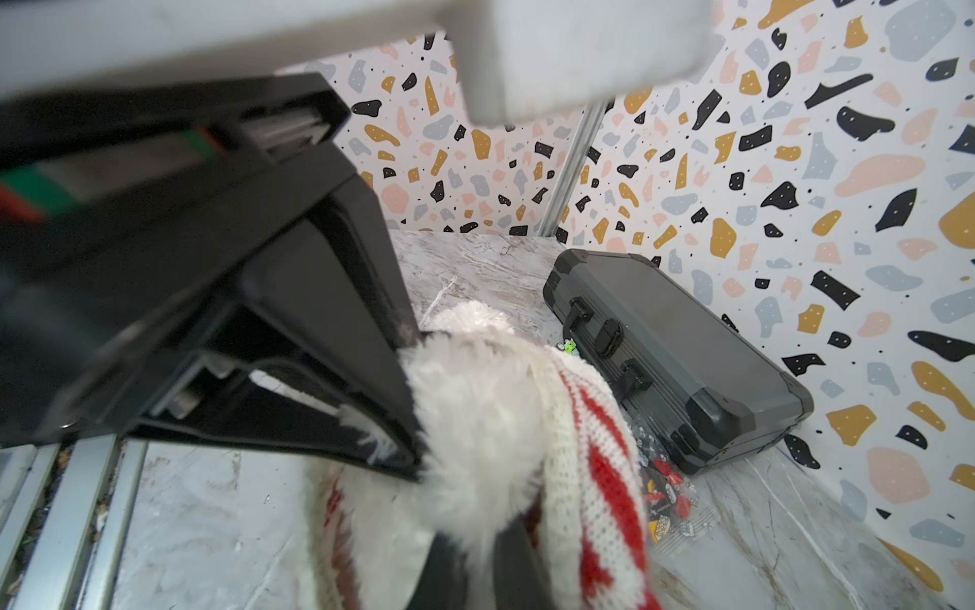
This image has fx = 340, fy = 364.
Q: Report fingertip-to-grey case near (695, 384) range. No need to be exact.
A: 370 mm
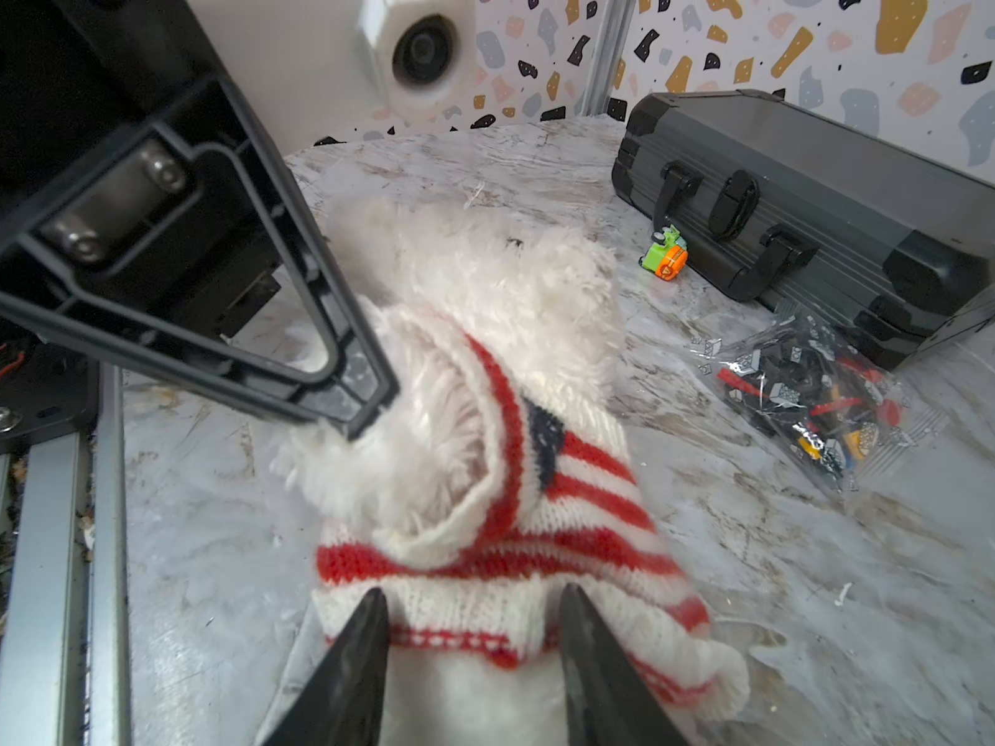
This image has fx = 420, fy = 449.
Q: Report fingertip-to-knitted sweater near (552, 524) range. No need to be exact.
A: 26 mm
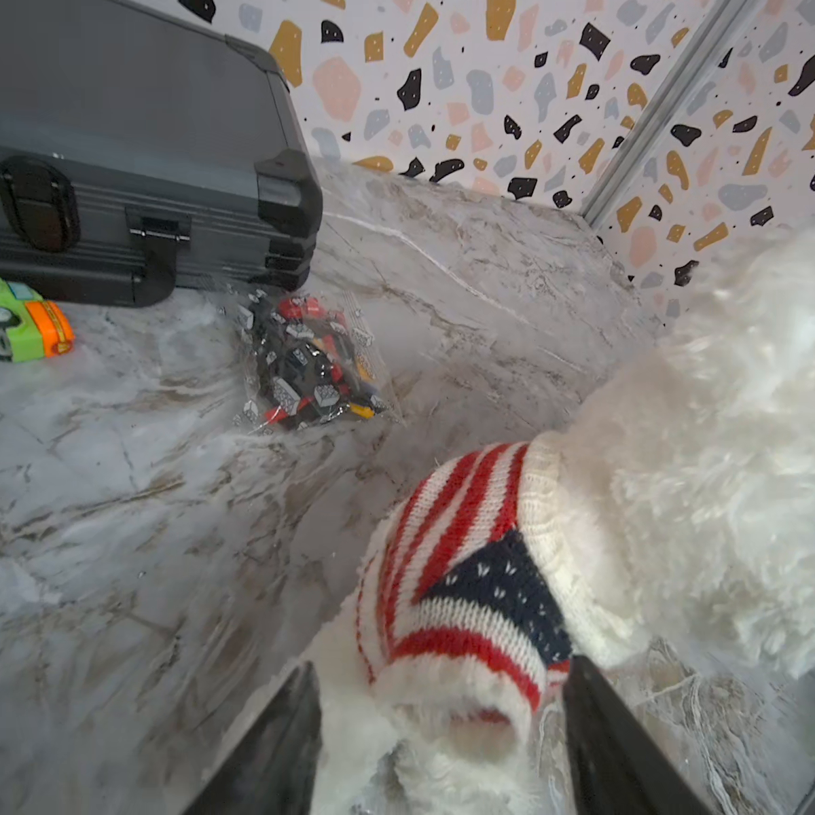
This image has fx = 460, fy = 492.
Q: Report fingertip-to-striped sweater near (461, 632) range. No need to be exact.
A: 33 mm
